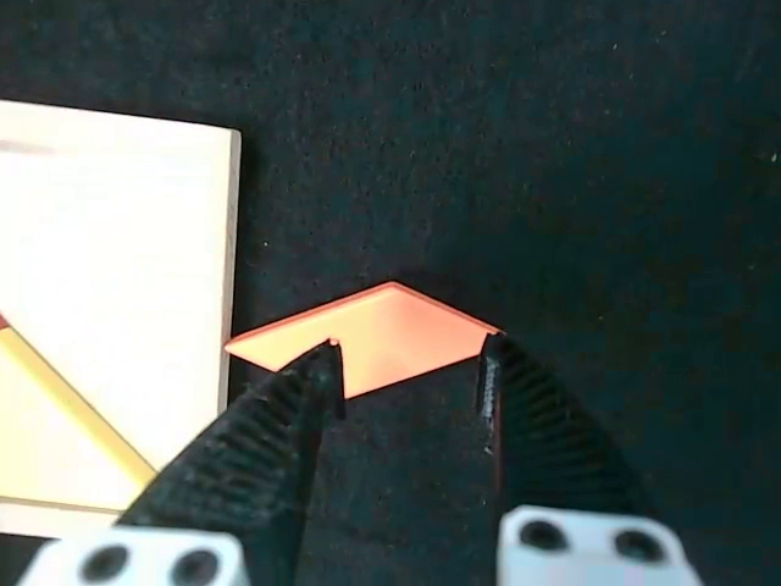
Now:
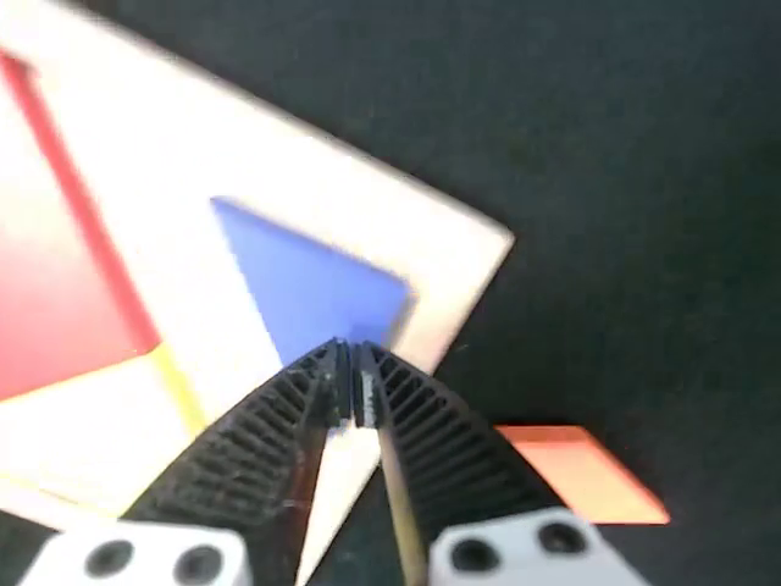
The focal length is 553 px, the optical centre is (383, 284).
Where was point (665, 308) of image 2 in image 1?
[418, 147]
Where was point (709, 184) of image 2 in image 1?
[397, 23]
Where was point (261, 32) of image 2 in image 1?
out of view
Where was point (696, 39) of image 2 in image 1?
out of view
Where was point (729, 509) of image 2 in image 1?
[586, 325]
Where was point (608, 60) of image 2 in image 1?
out of view
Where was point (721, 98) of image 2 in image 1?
out of view
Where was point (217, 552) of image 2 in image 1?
on the gripper
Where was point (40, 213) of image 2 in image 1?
out of view
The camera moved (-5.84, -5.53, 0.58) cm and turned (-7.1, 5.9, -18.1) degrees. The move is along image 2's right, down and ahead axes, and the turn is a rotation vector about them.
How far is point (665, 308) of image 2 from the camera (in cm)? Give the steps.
Same point in image 1: (418, 147)
Lens distortion: small
Without the rotation = (418, 147) rotated by (7.1, -5.9, 18.1) degrees = (415, 83)
Disparity in x = 415 - 665 = -250 px
Pixels from centre = 415 - 383 = 32 px
Depth = (focal length * move right - pixels from centre * move ahead) / disparity = (553 * (-5.84) - 32 * 0.58) / (-250) = (-3229.52 - 18.56) / (-250) = -3248.08 / (-250) = 13.0 cm
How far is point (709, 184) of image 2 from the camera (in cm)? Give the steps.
Same point in image 1: (397, 23)
Lens distortion: small
Without the rotation = (397, 23) rotated by (7.1, -5.9, 18.1) degrees = (437, -54)
Disparity in x = 437 - 709 = -272 px
Pixels from centre = 437 - 383 = 54 px
Depth = (focal length * move right - pixels from centre * move ahead) / disparity = (553 * (-5.84) - 54 * 0.58) / (-272) = (-3229.52 - 31.32) / (-272) = -3260.84 / (-272) = 12.0 cm
